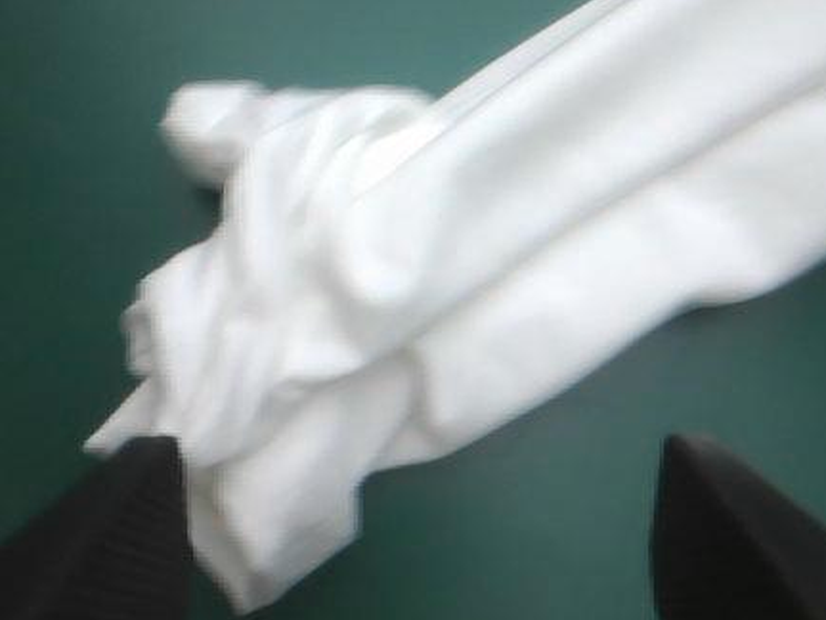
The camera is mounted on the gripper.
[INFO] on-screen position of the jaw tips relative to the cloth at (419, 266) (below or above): below
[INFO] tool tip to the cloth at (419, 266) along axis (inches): 8
